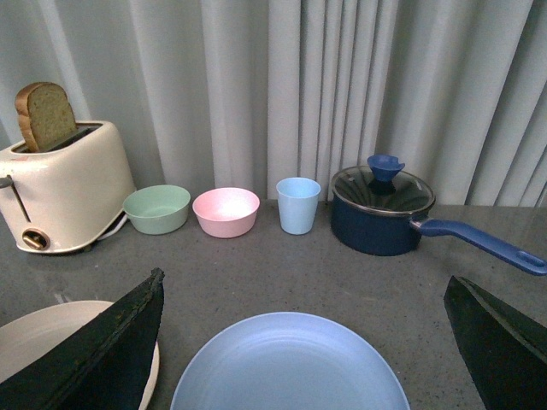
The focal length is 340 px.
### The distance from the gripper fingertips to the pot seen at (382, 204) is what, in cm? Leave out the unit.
44.7

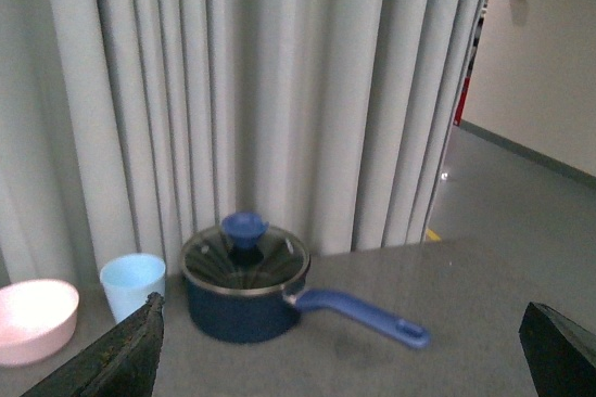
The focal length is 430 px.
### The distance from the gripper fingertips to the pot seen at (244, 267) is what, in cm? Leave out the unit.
44.9

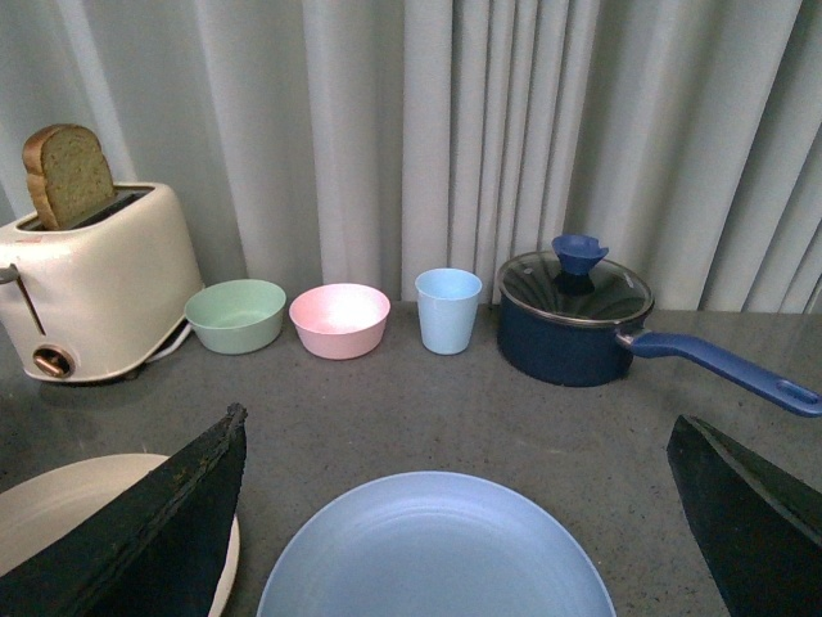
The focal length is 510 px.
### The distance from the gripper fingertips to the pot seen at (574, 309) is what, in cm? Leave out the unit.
44.8

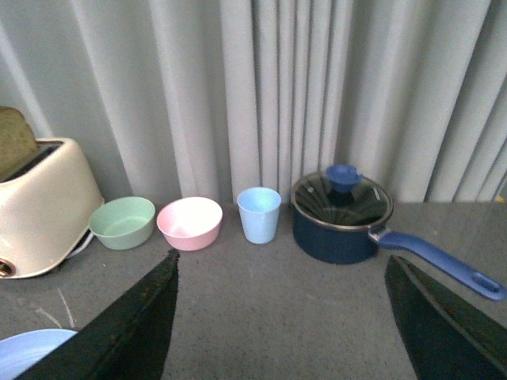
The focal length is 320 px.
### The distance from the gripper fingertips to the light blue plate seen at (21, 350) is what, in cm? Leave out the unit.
44.2

